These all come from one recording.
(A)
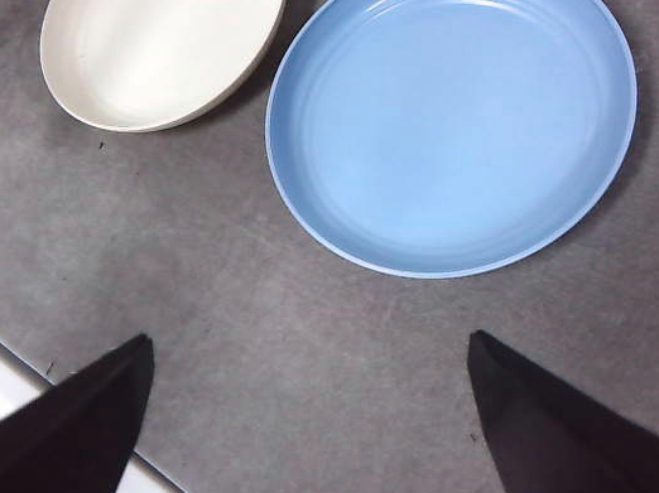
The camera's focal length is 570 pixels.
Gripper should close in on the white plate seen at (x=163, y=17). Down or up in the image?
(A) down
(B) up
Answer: B
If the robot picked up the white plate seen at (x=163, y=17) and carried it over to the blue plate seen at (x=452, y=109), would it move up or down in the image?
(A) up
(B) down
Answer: B
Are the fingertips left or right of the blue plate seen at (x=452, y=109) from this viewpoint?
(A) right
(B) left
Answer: B
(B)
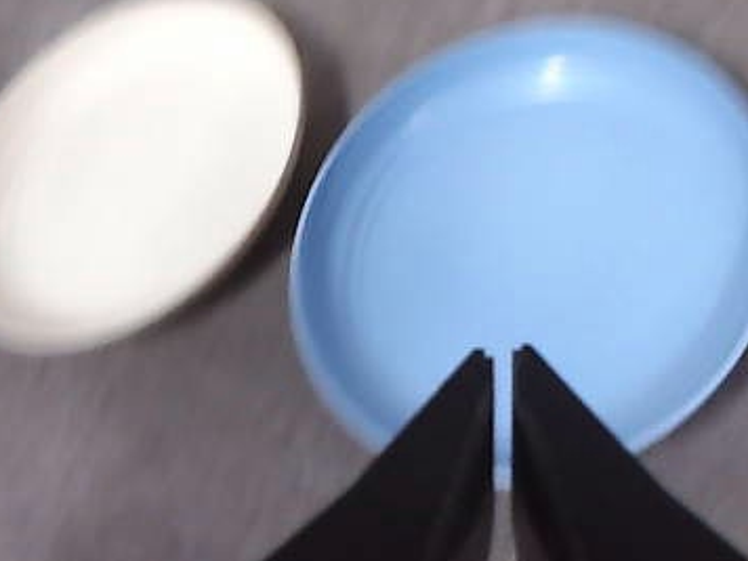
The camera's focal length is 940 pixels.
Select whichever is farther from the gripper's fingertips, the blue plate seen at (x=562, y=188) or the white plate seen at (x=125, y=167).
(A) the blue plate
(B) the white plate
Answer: B
